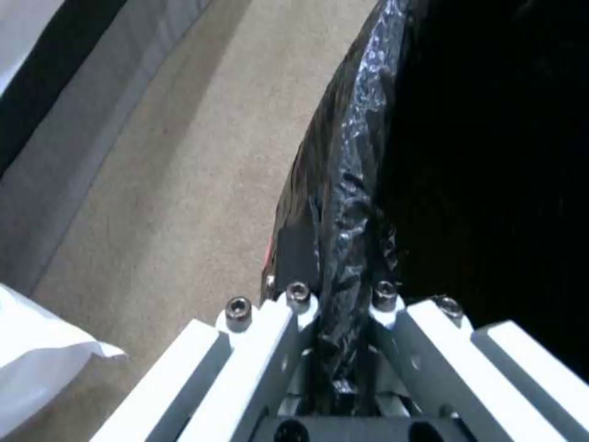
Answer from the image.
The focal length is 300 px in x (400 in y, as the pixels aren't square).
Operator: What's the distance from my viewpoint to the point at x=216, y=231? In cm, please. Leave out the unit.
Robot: 51.8
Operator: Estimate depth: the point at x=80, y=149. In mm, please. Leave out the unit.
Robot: 528
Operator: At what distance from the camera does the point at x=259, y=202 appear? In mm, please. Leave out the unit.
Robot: 535
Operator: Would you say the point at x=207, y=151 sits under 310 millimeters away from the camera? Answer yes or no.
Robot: no
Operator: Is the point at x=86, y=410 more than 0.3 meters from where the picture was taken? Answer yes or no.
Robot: yes
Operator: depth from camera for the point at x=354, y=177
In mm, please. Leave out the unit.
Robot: 99
